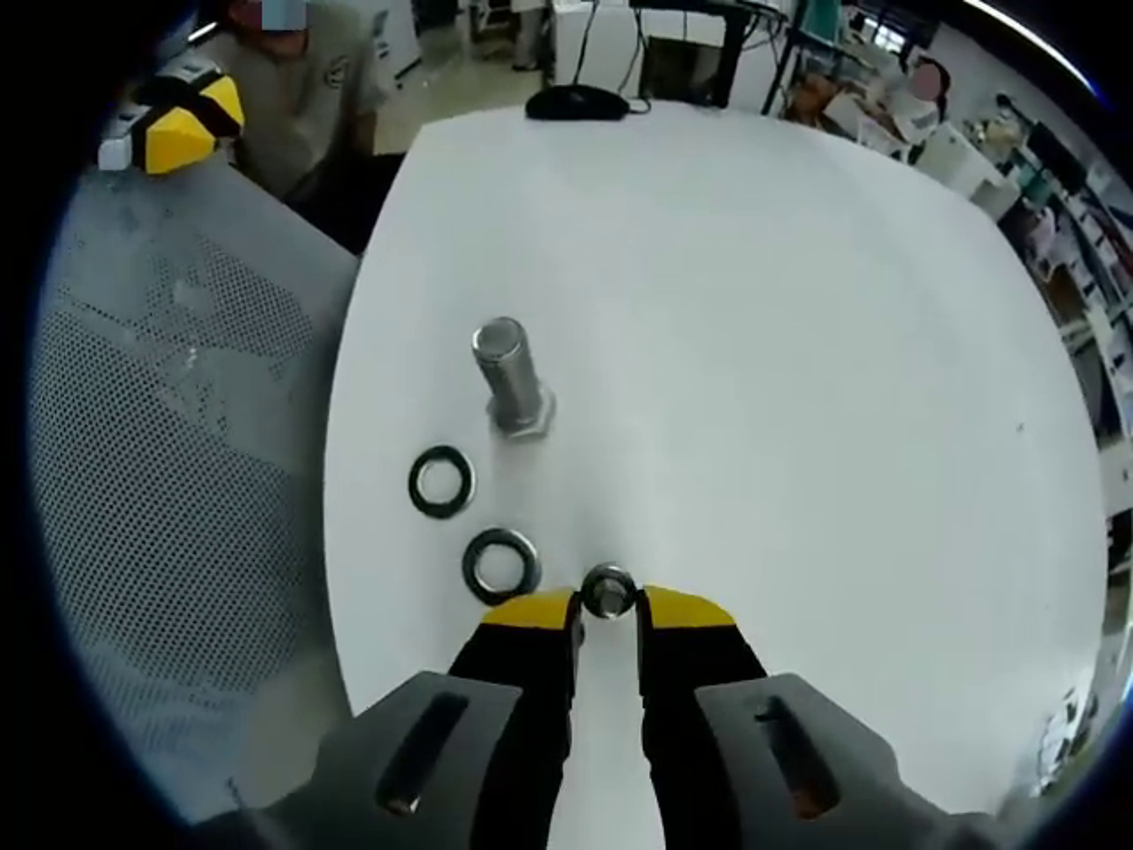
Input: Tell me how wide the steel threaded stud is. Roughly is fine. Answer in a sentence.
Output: The physical width of the steel threaded stud comes out to 2 cm.
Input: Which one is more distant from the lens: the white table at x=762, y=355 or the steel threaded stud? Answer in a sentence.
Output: Of the white table and the steel threaded stud, the one farther from the camera is the white table.
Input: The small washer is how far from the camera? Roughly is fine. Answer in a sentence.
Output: From the viewpoint of this photo, the small washer is 12 cm away.
